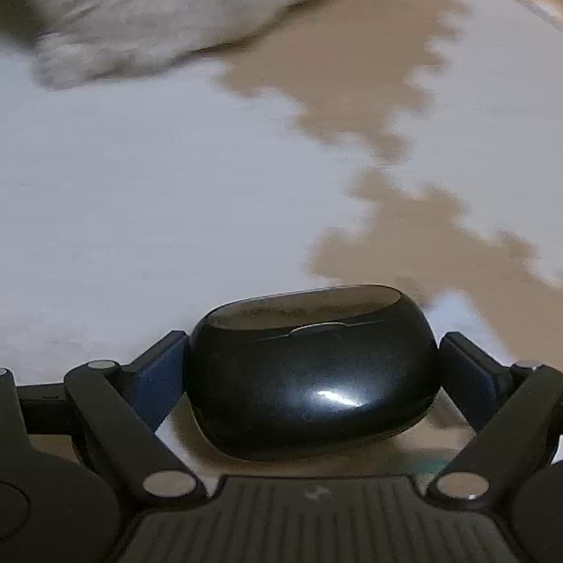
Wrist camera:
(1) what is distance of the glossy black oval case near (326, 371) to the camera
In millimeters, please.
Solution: Estimated at 131 mm.
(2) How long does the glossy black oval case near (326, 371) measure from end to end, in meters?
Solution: Around 0.074 m long.
